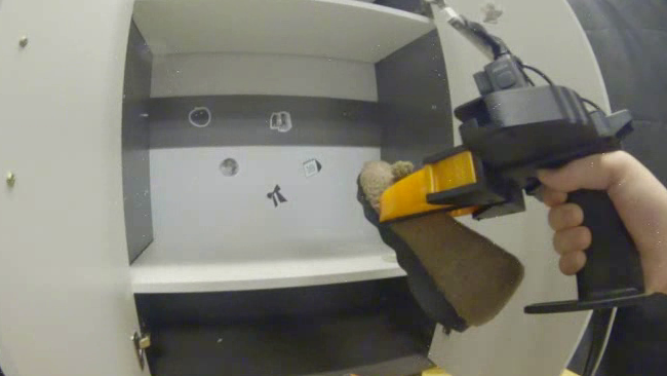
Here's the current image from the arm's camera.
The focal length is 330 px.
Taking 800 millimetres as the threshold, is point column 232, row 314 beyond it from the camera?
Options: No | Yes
No
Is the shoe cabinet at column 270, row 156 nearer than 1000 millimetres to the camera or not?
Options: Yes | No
Yes
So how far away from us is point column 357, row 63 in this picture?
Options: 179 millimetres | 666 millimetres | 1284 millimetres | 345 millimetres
666 millimetres
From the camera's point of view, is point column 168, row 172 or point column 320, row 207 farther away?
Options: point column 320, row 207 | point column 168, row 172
point column 320, row 207
